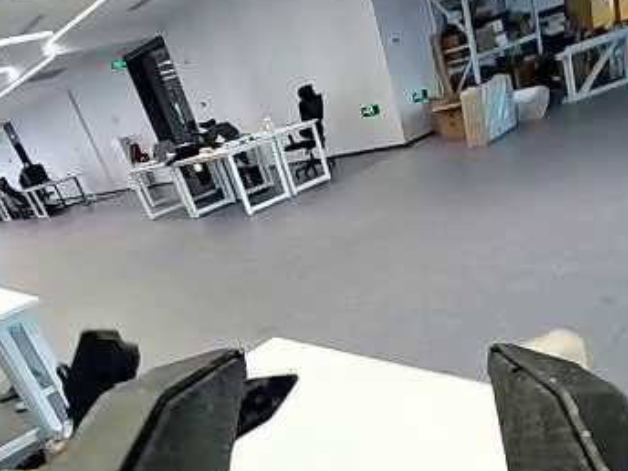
1. Camera distance of pixel (194, 364)? Reply in plain English.
The camera sees pixel (194, 364) at a depth of 8.3cm.
2. Tell me the distance from the camera to pixel (393, 386). Reply in plain English.
Pixel (393, 386) sits 67.1cm from the camera.
3. What's the camera's distance to pixel (276, 386)? Reply in plain English.
The depth at pixel (276, 386) is 33.3cm.
